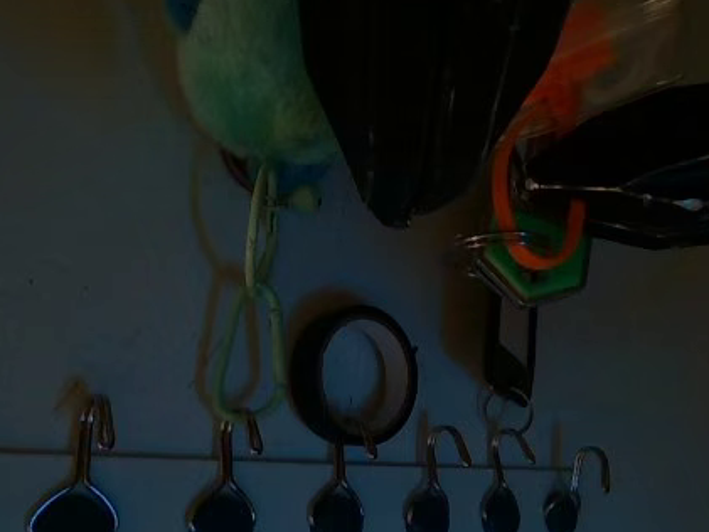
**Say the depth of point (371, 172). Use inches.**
3.5

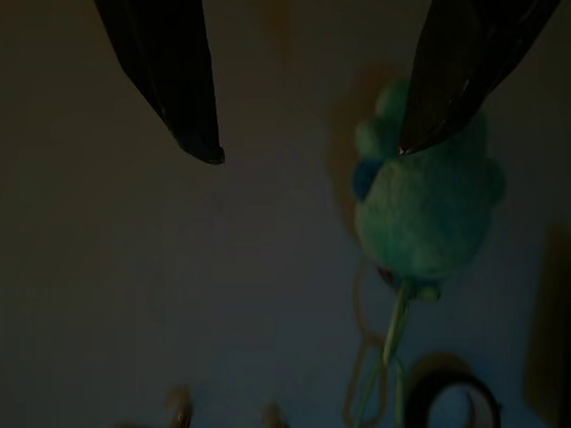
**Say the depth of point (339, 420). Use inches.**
7.9

